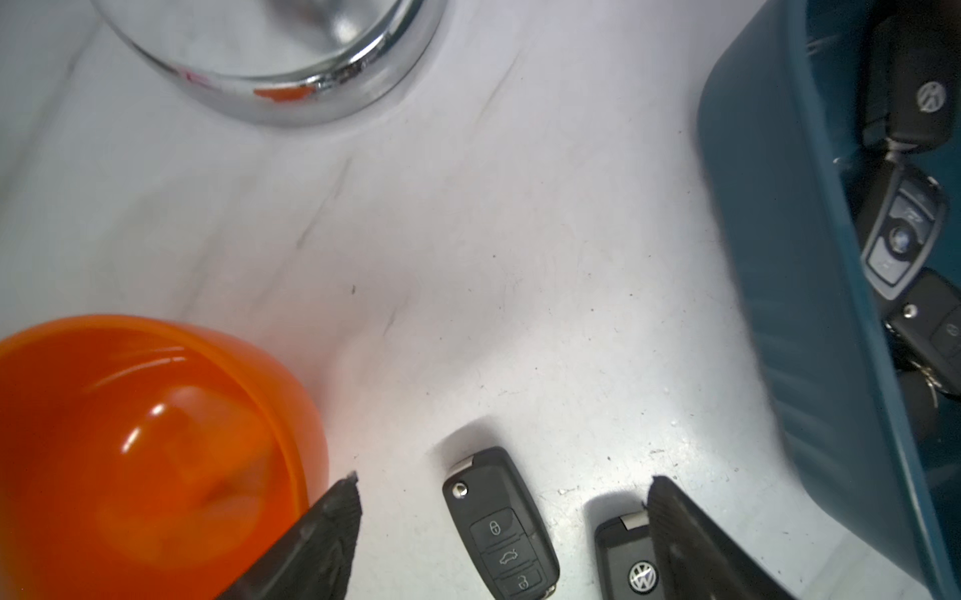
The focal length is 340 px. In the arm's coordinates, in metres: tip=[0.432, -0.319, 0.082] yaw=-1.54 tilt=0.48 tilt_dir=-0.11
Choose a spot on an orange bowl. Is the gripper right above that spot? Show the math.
Orange bowl: at (129, 416)
Spot straight below the gripper: (483, 415)
Offset right in the picture: about -0.137 m
Offset up in the picture: about 0.009 m
Picture right, in the arm's axes = (cos(yaw), sin(yaw)) = (cos(-1.54), sin(-1.54)) = (0.031, -1.000)
Picture up, in the arm's axes = (-sin(yaw), cos(yaw)) = (1.000, 0.031)
Move = offset right * picture right + offset up * picture up = -0.137 * (0.031, -1.000) + 0.009 * (1.000, 0.031) = (0.005, 0.137) m
Target = tip + move = (0.432, -0.319) + (0.005, 0.137) = (0.437, -0.182) m
Length of the move = sqrt(0.005^2 + 0.137^2) = 0.137 m
Lined up (within 0.02 m)? 0.137 >= 0.02, so no
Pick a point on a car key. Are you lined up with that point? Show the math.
Car key: at (500, 525)
Spot straight below the gripper: (483, 415)
Offset right in the picture: about 0.007 m
Offset up in the picture: about -0.041 m
Picture right, in the arm's axes = (cos(yaw), sin(yaw)) = (cos(-1.54), sin(-1.54)) = (0.031, -1.000)
Picture up, in the arm's axes = (-sin(yaw), cos(yaw)) = (1.000, 0.031)
Move = offset right * picture right + offset up * picture up = 0.007 * (0.031, -1.000) + (-0.041) * (1.000, 0.031) = (-0.041, -0.008) m
Target = tip + move = (0.432, -0.319) + (-0.041, -0.008) = (0.391, -0.327) m
Length of the move = sqrt((-0.041)^2 + (-0.008)^2) = 0.042 m
Lined up (within 0.02 m)? 0.042 >= 0.02, so no
